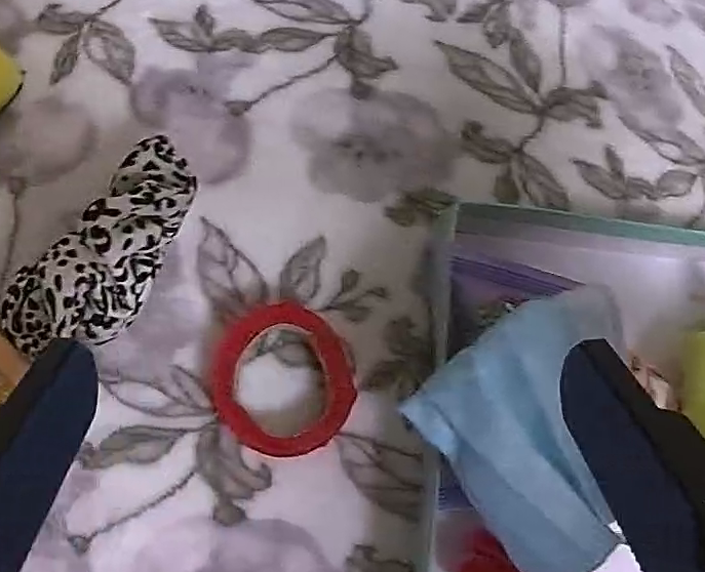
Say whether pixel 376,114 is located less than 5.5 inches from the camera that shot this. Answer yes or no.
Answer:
no
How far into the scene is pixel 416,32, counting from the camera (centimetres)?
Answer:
30.1 centimetres
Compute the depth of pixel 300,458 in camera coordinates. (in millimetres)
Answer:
242 millimetres
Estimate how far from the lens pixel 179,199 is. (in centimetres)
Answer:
21.2 centimetres
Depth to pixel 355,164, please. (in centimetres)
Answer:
27.7 centimetres
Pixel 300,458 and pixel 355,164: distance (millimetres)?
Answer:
129 millimetres
